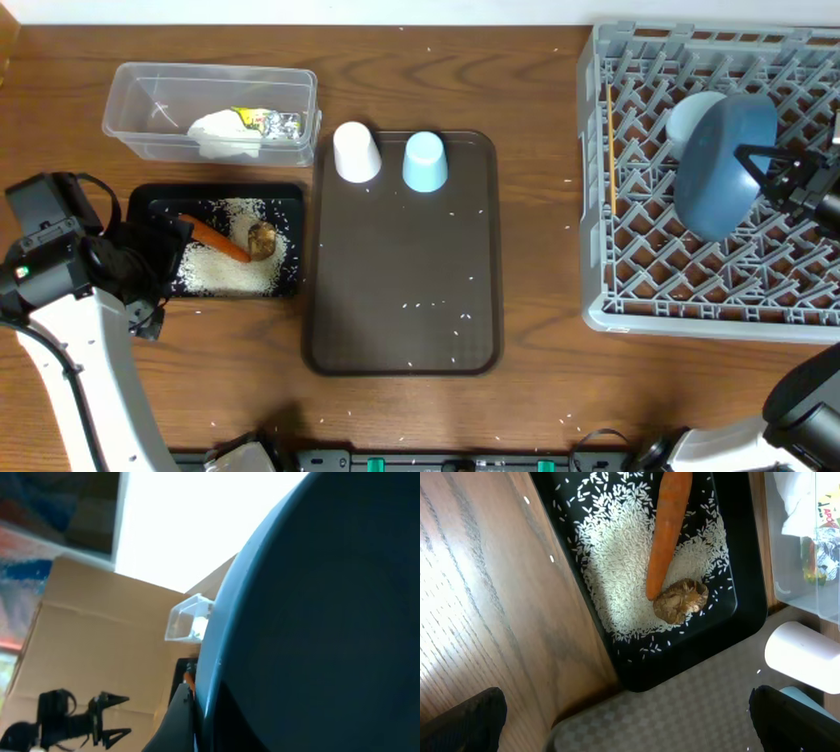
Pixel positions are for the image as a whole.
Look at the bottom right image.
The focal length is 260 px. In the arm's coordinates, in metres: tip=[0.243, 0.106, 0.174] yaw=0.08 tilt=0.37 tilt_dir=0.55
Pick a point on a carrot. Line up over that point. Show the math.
Carrot: at (666, 529)
Spot straight below the gripper: (568, 592)
Error right in the image ≈ 0.092 m
Error up in the image ≈ 0.062 m
Image right, in the arm's axes = (cos(yaw), sin(yaw)) = (cos(0.08), sin(0.08)) = (0.997, 0.080)
Image up, in the arm's axes = (-sin(yaw), cos(yaw)) = (-0.080, 0.997)
Move = error right × image right + error up × image up = 0.092 × (0.997, 0.080) + 0.062 × (-0.080, 0.997) = (0.087, 0.069) m
Target = tip + move = (0.243, 0.106) + (0.087, 0.069) = (0.330, 0.175) m
Length of the move = √(0.087² + 0.069²) = 0.111 m
Lined up already (within 0.02 m)? 0.111 ≥ 0.02, so no
